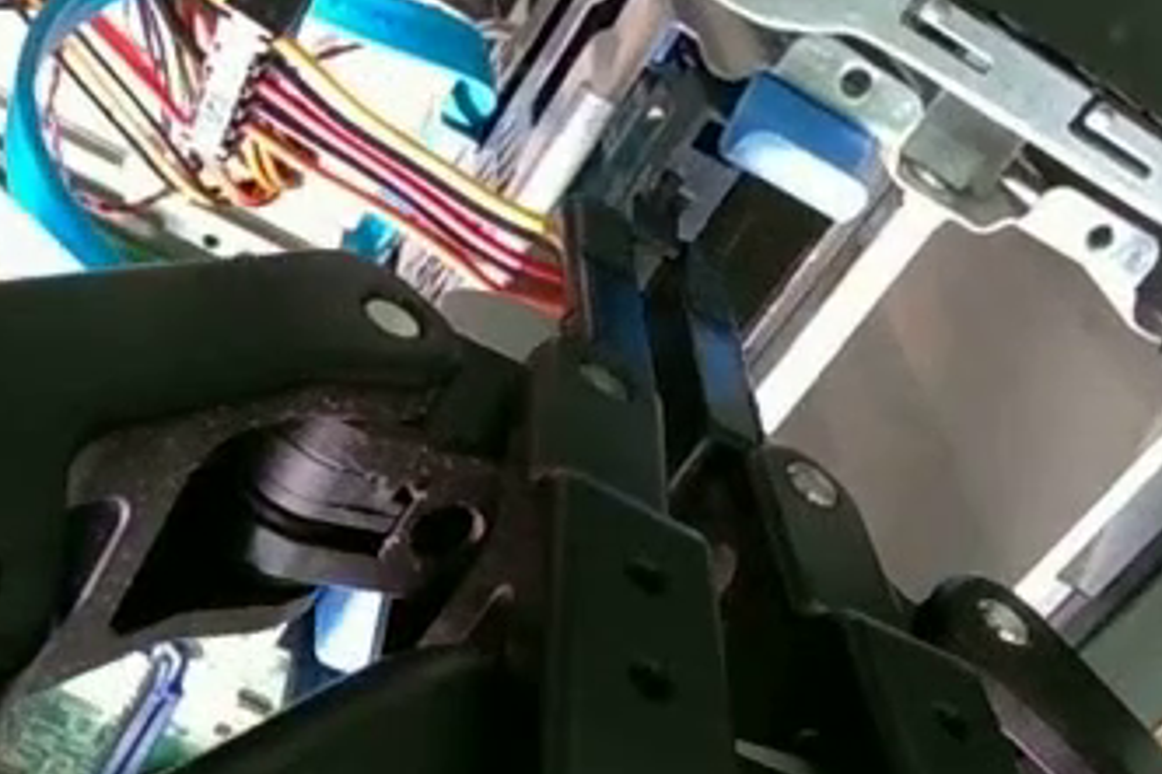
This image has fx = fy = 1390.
Input: Report the longest visible dimension of the blue carrier at (x=803, y=152).
Output: 1.8 cm.
Input: gripper aperture needed for the blue carrier at (x=803, y=152)?
Output: 1.0 cm.
Input: Say the depth of the blue carrier at (x=803, y=152).
A) 15.0 cm B) 56.2 cm C) 29.1 cm D) 108.7 cm
Output: A) 15.0 cm
